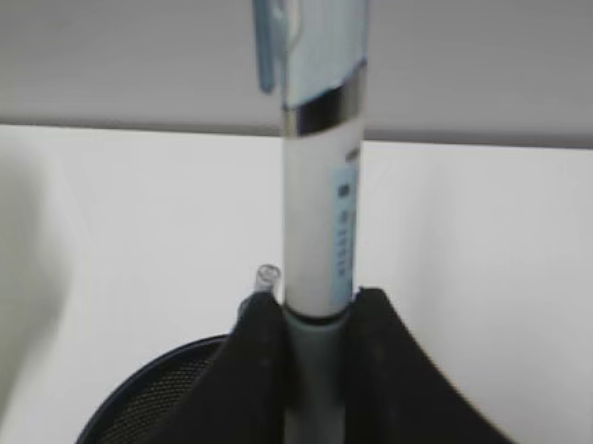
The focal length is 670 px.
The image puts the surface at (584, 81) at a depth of 29.5 cm.
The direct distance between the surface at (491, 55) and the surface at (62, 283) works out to 20.5 cm.
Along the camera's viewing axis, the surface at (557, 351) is 27.2 cm out.
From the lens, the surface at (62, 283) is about 28.6 cm away.
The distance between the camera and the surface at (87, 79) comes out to 31.9 cm.
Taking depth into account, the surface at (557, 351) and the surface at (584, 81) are 11.9 cm apart.
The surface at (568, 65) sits 28.7 cm from the camera.
